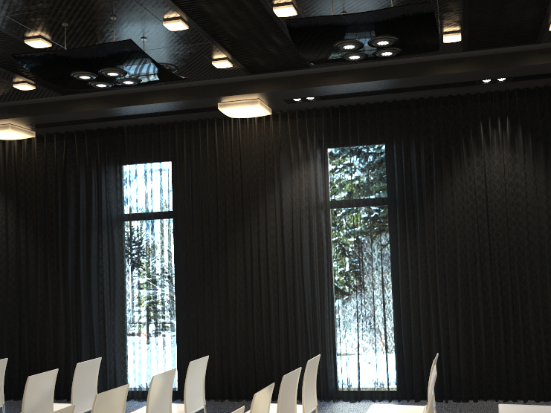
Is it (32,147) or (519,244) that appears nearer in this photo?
(519,244)

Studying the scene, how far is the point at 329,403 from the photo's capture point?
296 inches

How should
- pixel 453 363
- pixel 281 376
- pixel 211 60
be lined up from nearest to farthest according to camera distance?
pixel 211 60 < pixel 453 363 < pixel 281 376

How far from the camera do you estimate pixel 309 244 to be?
7.86 m

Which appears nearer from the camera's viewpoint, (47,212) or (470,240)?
(470,240)

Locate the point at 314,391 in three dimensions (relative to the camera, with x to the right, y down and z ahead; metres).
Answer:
(0.31, 1.49, 5.24)

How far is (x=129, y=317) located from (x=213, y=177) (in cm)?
207

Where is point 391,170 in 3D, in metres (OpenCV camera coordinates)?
(1.35, -0.42, 7.61)

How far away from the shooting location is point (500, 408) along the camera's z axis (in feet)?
15.6

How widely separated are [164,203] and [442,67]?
3.76m

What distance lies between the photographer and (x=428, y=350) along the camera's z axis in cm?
736

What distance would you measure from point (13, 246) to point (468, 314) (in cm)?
590

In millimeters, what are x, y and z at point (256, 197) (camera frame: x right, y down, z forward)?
(-234, -104, 8113)

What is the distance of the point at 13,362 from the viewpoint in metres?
8.76

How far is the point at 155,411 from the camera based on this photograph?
15.3ft

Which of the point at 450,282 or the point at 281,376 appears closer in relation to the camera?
the point at 450,282

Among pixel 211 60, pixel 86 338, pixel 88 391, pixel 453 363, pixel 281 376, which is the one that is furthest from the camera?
pixel 86 338

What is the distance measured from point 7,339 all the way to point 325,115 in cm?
502

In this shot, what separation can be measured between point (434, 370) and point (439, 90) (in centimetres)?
400

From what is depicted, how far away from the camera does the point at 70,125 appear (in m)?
8.63

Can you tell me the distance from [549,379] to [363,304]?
219 cm

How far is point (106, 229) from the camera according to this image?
8564 millimetres

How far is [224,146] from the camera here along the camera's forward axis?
8.15m
